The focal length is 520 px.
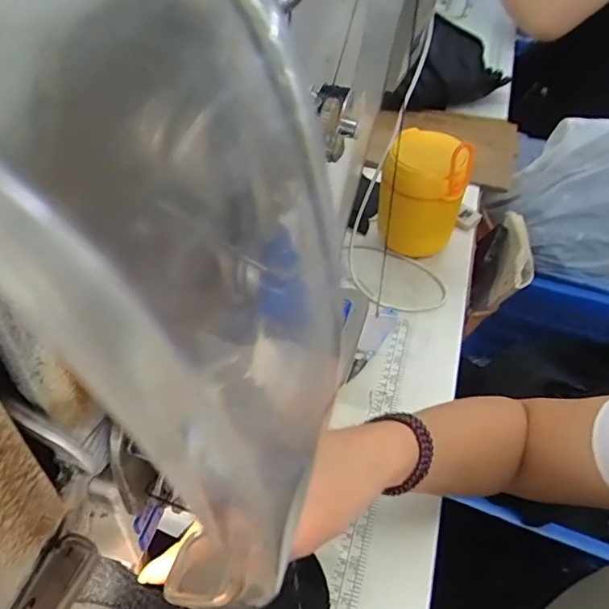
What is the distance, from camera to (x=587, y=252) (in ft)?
2.736

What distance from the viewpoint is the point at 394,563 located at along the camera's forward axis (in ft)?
1.322

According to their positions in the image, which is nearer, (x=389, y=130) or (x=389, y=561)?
(x=389, y=561)

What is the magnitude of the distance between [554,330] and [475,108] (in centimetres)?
39.8

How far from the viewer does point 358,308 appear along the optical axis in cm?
45.1

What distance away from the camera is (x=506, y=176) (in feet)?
2.573

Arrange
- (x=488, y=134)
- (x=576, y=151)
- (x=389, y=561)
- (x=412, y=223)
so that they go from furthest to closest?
(x=488, y=134) > (x=576, y=151) > (x=412, y=223) > (x=389, y=561)

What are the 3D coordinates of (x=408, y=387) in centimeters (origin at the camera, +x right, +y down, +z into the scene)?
(10.3, 8.3, 51.5)

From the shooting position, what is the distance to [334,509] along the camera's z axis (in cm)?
25.2

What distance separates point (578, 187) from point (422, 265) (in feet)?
1.126

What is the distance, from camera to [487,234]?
72.9 centimetres

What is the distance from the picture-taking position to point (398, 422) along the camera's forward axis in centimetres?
30.5

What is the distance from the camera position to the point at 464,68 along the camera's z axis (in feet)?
2.547

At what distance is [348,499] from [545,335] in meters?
0.769

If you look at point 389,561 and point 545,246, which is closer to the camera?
point 389,561

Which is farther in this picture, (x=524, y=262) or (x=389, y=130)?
(x=389, y=130)

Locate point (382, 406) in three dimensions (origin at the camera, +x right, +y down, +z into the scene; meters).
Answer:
(0.075, 0.098, 0.498)

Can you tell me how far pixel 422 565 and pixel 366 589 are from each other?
0.048 meters

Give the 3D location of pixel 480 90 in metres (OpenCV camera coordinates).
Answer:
(0.284, -0.345, 0.838)

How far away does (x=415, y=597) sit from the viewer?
0.392m

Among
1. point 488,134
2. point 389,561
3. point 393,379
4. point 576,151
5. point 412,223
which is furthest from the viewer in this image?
point 488,134

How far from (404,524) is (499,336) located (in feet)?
2.048

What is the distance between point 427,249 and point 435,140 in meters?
0.125
